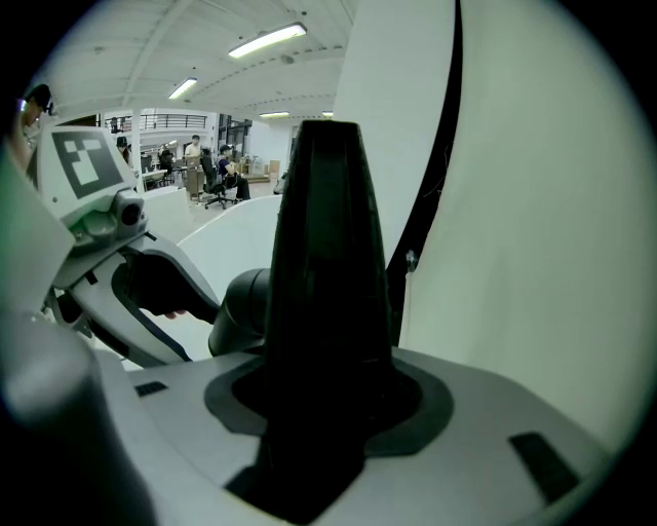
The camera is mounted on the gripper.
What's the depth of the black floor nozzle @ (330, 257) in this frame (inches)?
Roughly 3.3 inches
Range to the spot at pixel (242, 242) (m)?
Roughly 0.936 meters
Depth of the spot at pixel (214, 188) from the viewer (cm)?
Roughly 214.7 centimeters
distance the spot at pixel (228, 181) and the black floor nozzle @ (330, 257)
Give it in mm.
Roughly 3010 millimeters
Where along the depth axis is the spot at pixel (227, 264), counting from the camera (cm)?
Roughly 84.3 centimeters
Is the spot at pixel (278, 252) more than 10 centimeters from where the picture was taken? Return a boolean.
False
